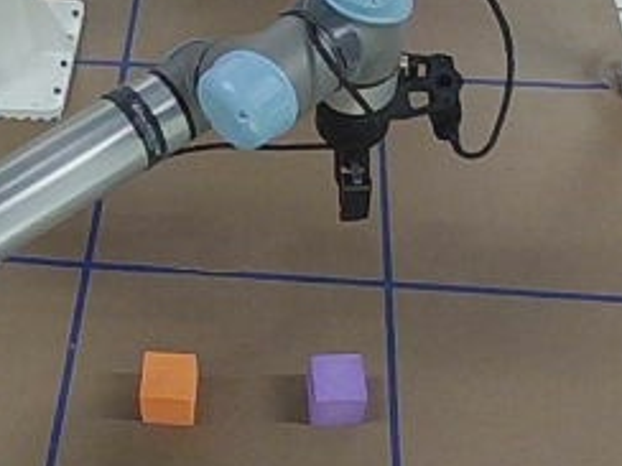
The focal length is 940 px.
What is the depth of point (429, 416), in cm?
112.3
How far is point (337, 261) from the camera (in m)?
1.258
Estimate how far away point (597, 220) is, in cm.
130.1
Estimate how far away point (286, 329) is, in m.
1.190
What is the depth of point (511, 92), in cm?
144.7
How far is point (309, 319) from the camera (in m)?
1.201
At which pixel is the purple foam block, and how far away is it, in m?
(337, 380), 1.082 m
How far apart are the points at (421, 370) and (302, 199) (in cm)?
30.6
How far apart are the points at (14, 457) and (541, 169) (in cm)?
83.5
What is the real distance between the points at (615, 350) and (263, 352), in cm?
44.1
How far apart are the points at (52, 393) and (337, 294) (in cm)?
38.6
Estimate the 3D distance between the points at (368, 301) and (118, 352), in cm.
32.9
